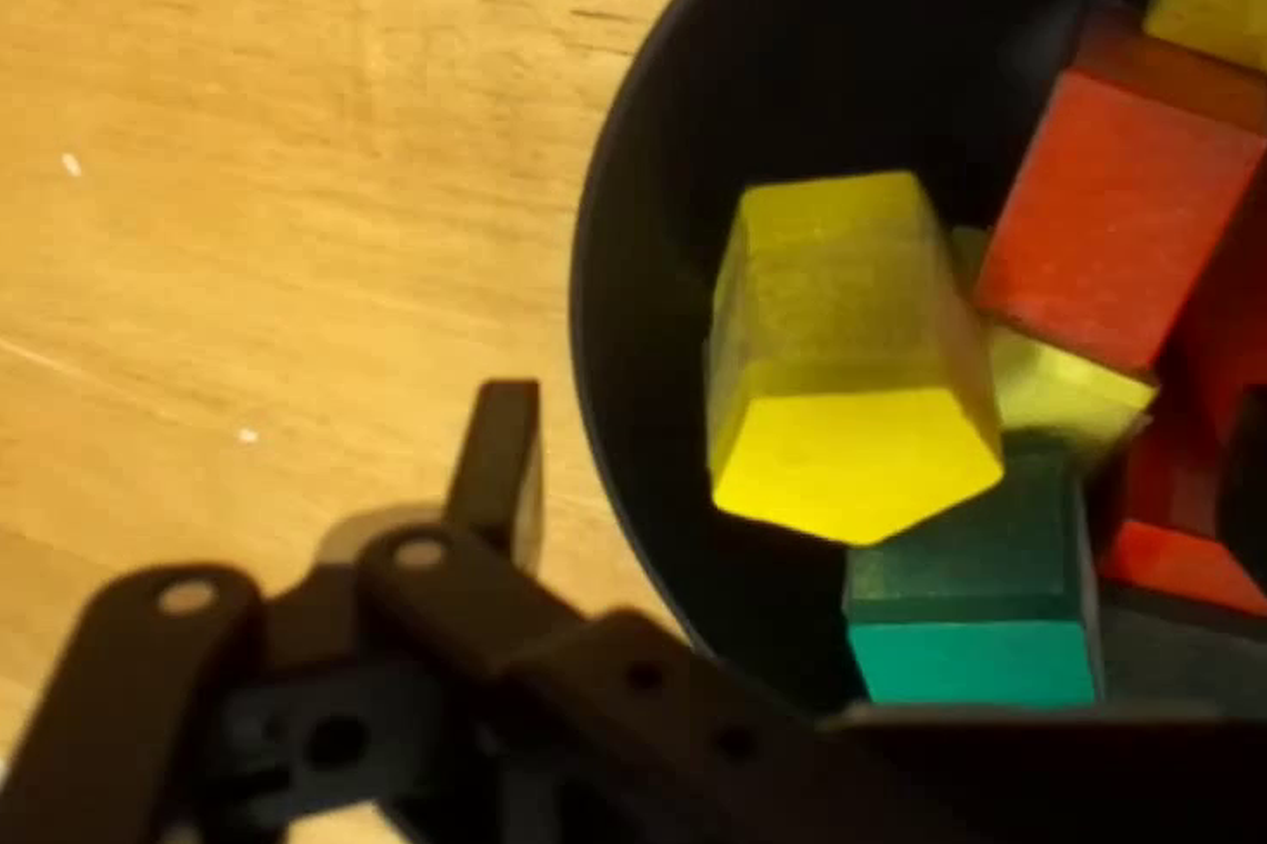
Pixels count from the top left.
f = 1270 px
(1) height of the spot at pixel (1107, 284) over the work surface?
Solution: Measured up from the work surface, the spot at pixel (1107, 284) is at 0.039 meters.
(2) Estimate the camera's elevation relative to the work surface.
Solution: The lens's height over the work surface is 0.201 meters.
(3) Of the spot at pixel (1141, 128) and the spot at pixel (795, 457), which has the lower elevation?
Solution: The one that's lower is the spot at pixel (1141, 128).
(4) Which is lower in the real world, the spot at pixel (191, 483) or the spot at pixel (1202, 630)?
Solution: Of the spot at pixel (191, 483) and the spot at pixel (1202, 630), the spot at pixel (191, 483) is lower.
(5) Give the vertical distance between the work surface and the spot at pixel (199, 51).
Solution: Measured up from the work surface, the spot at pixel (199, 51) is at 0.000 meters.
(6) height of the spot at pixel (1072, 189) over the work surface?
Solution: Relative to the work surface, the height of the spot at pixel (1072, 189) is 0.039 meters.
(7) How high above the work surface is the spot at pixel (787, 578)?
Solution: Relative to the work surface, the height of the spot at pixel (787, 578) is 0.049 meters.
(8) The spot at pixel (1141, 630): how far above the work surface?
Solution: The spot at pixel (1141, 630) is 0.048 meters above the work surface.
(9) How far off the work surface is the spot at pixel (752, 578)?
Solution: Measured up from the work surface, the spot at pixel (752, 578) is at 0.053 meters.
